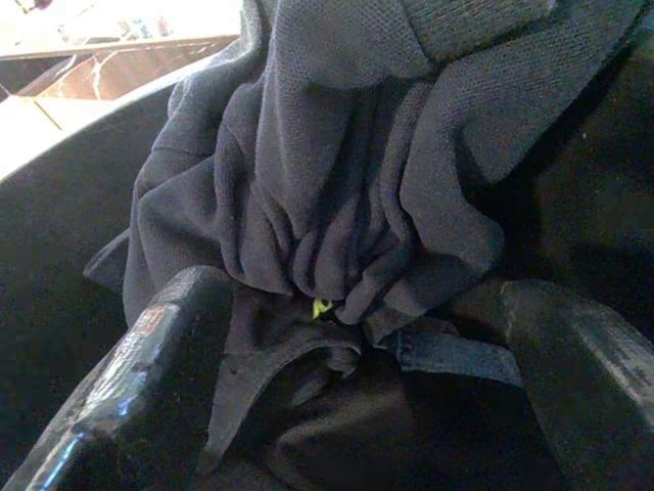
Q: How far away does pixel 396,427 sit from the point where this was shot, in metres? Digits only.
A: 0.187
Q: How much distance separates the camera from the garment located at 347,184, in metres? Digits only.
A: 0.138
Q: what is distance of pixel 446,130 to the camera
Report lengths in metres. Digits only.
A: 0.109
Q: Compute the depth of pixel 269,285 in camera coordinates. Report lengths in metres. Digits only.
A: 0.162
Q: How far is pixel 237,255 from where the picture was taken, in metres? Digits only.
A: 0.152
